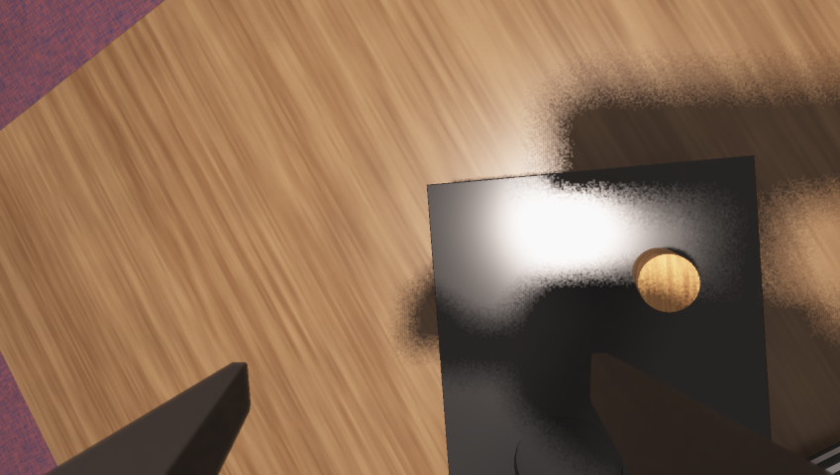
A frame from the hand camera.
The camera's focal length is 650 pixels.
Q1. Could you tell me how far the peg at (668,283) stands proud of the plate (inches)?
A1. 1.5in

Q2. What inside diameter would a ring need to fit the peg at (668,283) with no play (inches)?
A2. 0.8in

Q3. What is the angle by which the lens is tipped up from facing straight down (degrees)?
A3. 15°

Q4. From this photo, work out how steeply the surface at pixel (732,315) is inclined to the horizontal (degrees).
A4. 0°

